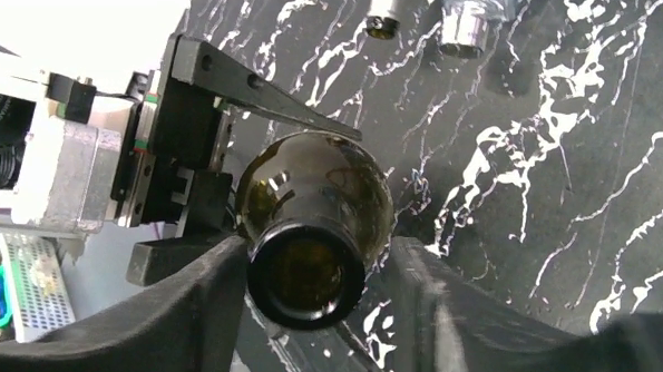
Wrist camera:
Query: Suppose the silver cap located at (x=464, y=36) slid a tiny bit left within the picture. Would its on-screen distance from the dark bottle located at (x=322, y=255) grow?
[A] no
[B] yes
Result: A
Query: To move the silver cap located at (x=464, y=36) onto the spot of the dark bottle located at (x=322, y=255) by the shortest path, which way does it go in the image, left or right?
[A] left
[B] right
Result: A
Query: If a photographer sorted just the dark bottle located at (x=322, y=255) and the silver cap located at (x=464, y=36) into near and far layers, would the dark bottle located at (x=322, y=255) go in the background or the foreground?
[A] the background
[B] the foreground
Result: B
